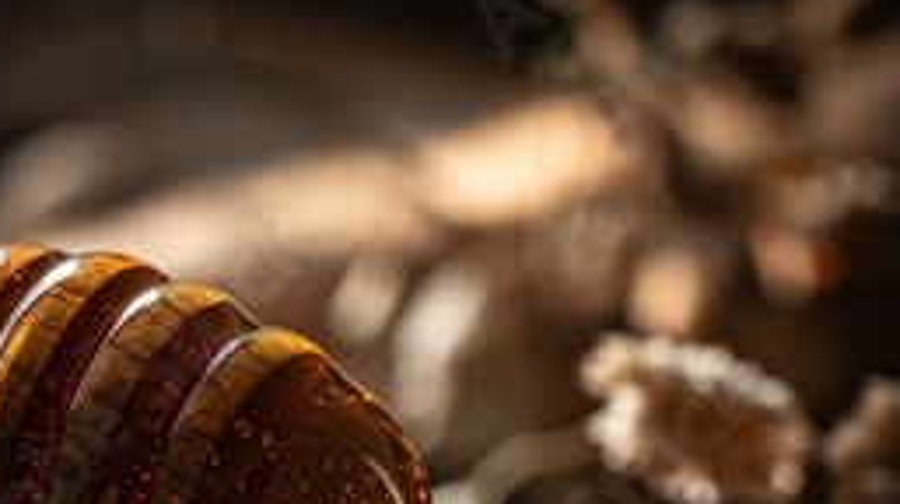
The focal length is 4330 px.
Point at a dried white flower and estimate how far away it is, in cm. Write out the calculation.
Position in the image: (695, 425)
Opposite edges: (579, 369), (803, 474)
Apparent span = √((803 − 579)² + (474 − 369)²) = 247 px
True span ≈ 2.6 cm
Depth = focal length × true span / apparent span = 4330 × 2.6 / 247 = 45.6 cm
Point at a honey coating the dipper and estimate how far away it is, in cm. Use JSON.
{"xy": [155, 477], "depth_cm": 35.4}
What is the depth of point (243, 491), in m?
0.354
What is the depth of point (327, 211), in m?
0.554
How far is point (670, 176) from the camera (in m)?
0.532
